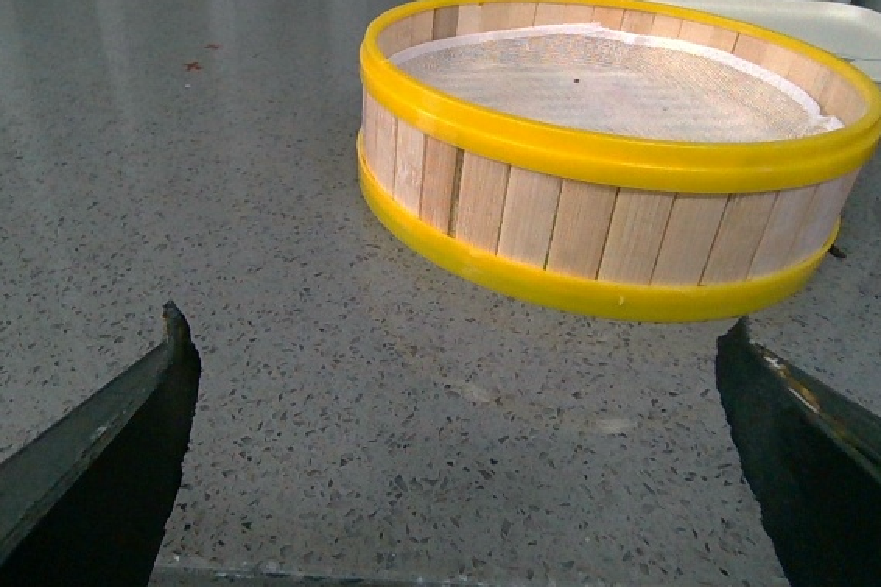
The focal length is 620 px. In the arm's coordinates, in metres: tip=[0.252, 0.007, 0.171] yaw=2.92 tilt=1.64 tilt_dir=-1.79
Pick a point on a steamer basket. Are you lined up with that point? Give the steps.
Steamer basket: at (568, 218)
Going straight down, the gripper lands: below the image
Offset right in the image ≈ 0.048 m
Offset up in the image ≈ 0.103 m
Image right, in the arm's axes = (cos(yaw), sin(yaw)) = (cos(2.92), sin(2.92)) = (-0.976, 0.220)
Image up, in the arm's axes = (-sin(yaw), cos(yaw)) = (-0.220, -0.976)
Move = offset right × image right + offset up × image up = 0.048 × (-0.976, 0.220) + 0.103 × (-0.220, -0.976) = (-0.070, -0.090) m
Goal = tip + move = (0.252, 0.007) + (-0.070, -0.090) = (0.182, -0.083) m
Length of the move = √((-0.070)² + (-0.090)²) = 0.114 m
Lined up (within 0.02 m)? 0.114 ≥ 0.02, so no
